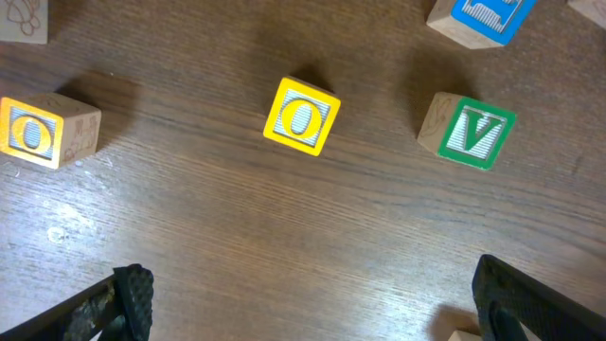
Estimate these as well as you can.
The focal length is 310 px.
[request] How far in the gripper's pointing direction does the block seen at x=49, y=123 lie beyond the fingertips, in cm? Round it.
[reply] 8 cm
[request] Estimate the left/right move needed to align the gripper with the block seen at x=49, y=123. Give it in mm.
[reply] Left: 127 mm
